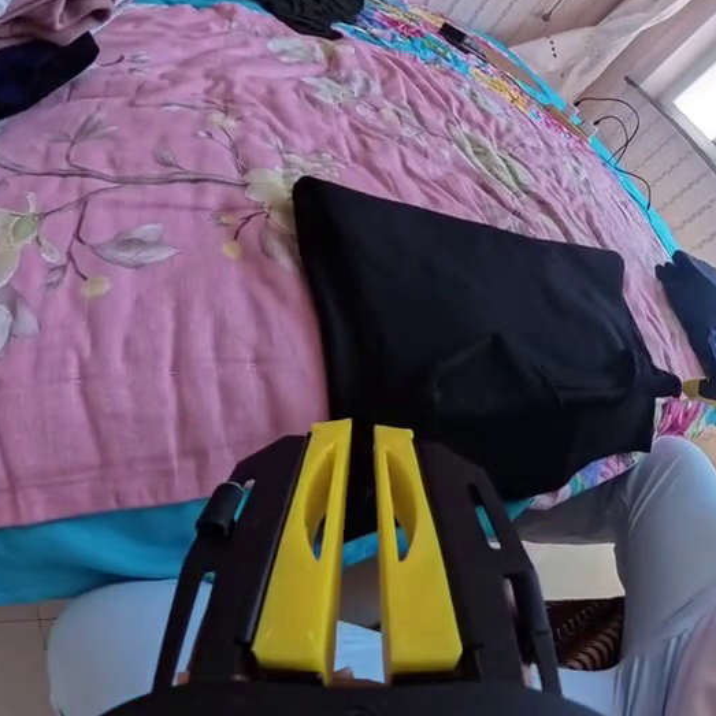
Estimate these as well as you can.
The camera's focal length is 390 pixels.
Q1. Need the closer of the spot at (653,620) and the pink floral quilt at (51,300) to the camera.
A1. The pink floral quilt at (51,300)

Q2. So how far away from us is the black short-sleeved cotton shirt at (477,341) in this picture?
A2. 29.8 cm

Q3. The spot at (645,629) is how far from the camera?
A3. 24.7 cm

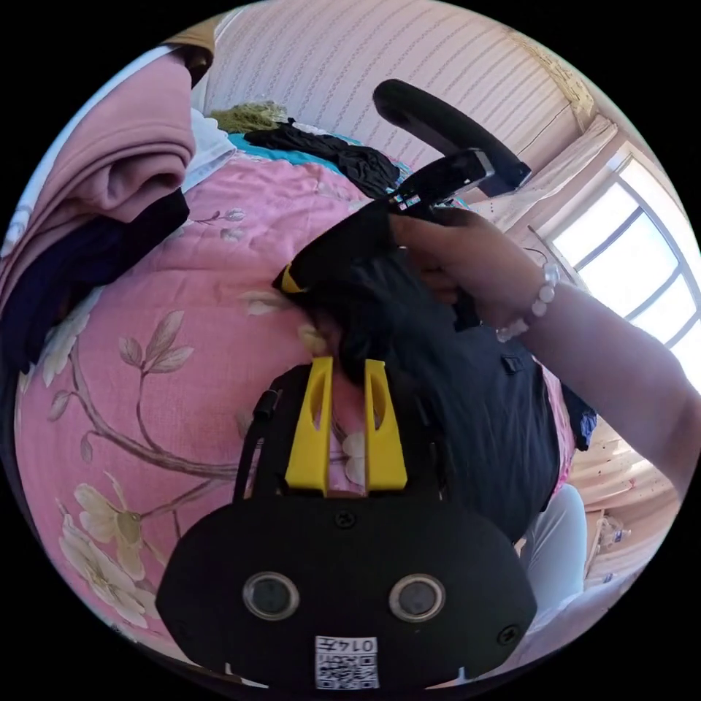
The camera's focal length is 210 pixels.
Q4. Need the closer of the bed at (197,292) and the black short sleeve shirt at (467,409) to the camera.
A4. The bed

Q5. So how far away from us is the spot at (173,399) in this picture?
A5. 9.8 cm

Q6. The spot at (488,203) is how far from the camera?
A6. 121.7 cm

